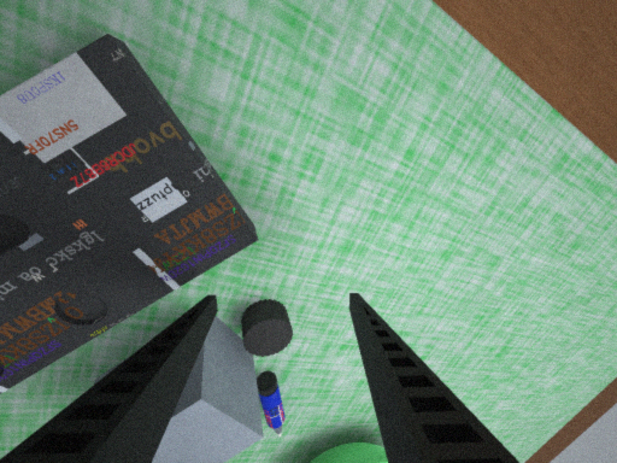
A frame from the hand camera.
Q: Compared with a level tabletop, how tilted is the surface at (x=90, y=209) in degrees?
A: 0 degrees.
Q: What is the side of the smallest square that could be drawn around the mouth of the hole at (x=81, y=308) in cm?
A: 2.2 centimetres.
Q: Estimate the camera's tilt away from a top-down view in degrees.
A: 31 degrees.
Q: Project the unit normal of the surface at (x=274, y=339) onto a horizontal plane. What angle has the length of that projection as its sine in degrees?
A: 0 degrees.
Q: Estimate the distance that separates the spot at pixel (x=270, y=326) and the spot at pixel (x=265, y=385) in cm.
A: 7.0 centimetres.
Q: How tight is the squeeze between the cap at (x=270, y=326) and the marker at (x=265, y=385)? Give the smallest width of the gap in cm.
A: 4.1 centimetres.
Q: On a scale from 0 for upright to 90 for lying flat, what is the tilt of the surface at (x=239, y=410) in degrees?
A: 0 degrees.
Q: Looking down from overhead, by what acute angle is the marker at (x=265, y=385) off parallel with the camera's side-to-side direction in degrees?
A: 85 degrees.
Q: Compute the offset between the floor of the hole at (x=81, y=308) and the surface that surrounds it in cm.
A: 0.4 centimetres.
